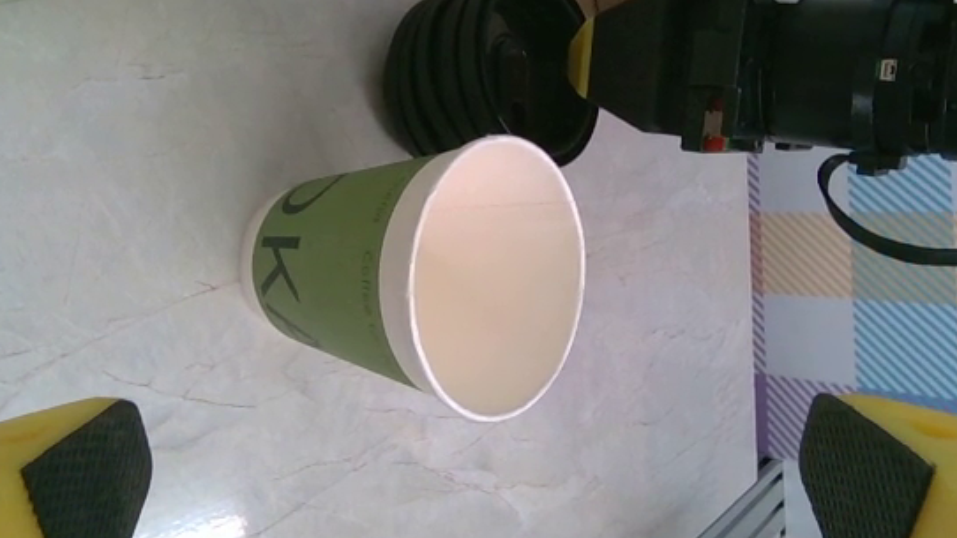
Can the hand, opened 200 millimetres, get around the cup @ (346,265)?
Yes
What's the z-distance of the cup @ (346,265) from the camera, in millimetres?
It's about 209 millimetres away.
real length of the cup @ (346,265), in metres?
Around 0.114 metres long.
